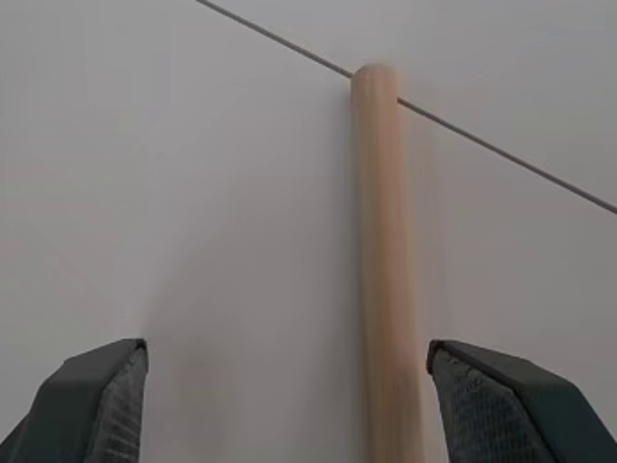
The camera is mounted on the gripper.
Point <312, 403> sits 11.3 cm from the camera.
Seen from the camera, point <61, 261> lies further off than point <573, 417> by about 4.2 cm.
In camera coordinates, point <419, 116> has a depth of 14.0 cm.
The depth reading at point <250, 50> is 13.9 cm.
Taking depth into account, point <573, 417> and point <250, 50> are 9.4 cm apart.
